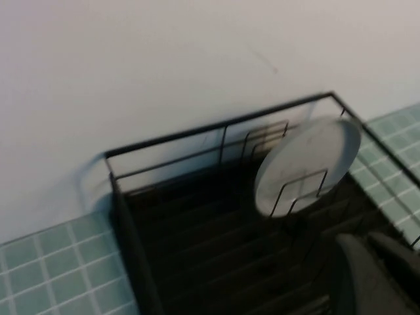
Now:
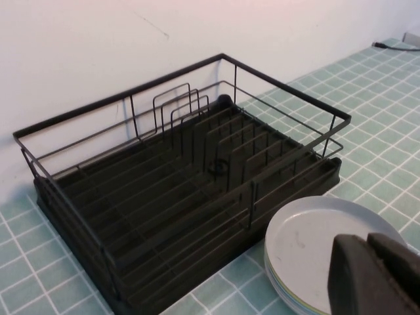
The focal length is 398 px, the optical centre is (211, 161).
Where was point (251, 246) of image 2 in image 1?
out of view
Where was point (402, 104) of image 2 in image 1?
out of view
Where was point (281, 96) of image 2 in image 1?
hidden
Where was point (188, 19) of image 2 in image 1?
[305, 59]
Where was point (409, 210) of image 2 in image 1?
out of view
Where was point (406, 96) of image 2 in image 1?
out of view
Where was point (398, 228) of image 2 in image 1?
out of view
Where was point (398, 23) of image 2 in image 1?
out of view
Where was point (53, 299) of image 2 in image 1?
out of view
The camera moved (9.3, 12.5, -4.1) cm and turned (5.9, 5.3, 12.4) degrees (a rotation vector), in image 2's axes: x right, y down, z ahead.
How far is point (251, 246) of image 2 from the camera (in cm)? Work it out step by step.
In image 1: out of view, so can't triangulate
Estimated depth ≈ 56.3 cm
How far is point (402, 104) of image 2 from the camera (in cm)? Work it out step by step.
In image 1: out of view, so can't triangulate
Estimated depth ≈ 87.1 cm
